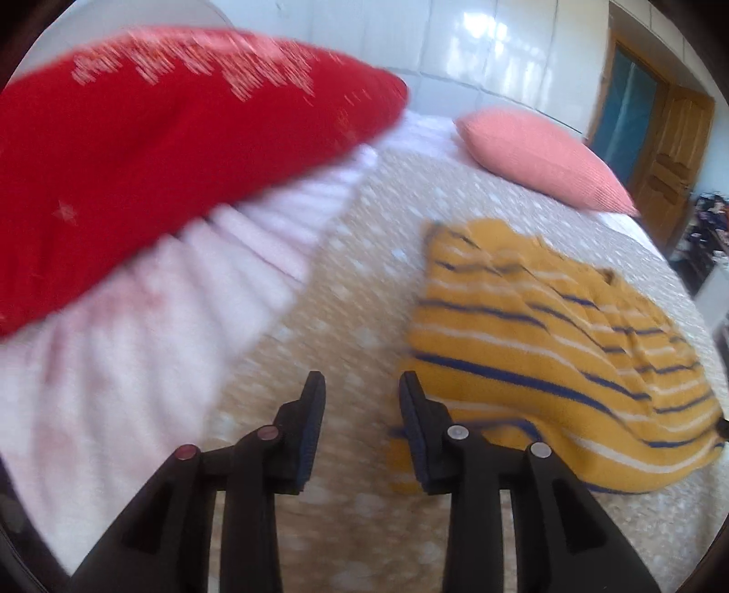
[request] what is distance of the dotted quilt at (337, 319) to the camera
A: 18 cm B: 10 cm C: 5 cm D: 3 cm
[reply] A
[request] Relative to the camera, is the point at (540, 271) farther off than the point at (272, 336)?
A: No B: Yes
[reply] B
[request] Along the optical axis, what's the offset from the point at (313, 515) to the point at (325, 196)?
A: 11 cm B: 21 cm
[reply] B
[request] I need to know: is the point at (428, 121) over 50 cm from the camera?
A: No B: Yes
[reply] B
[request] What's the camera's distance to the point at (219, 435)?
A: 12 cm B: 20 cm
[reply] A
